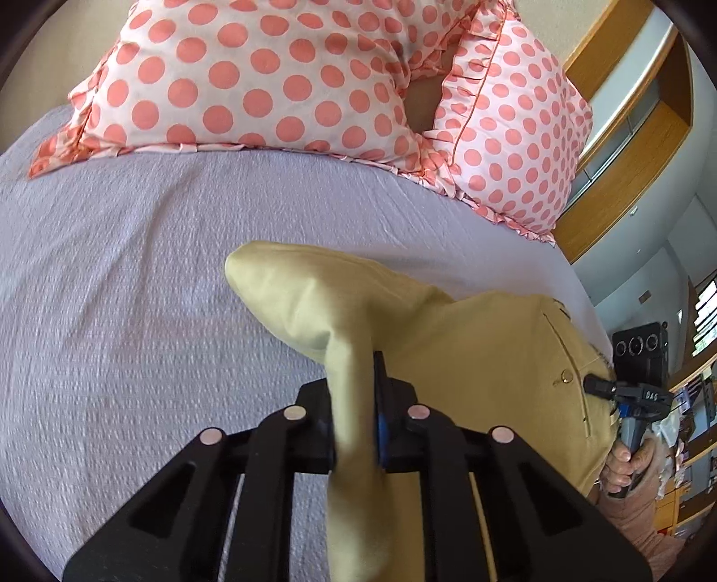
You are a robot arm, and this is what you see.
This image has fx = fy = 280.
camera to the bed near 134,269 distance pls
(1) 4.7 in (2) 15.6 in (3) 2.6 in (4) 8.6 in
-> (1) 4.7 in
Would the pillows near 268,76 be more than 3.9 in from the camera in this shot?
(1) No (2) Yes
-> (2) Yes
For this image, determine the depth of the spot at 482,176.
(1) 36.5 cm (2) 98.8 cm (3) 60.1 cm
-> (1) 36.5 cm
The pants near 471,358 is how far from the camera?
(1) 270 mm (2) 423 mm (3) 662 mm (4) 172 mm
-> (4) 172 mm
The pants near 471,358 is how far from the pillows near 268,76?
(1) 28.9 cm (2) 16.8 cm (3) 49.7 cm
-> (1) 28.9 cm
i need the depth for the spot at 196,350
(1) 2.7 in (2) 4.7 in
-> (2) 4.7 in
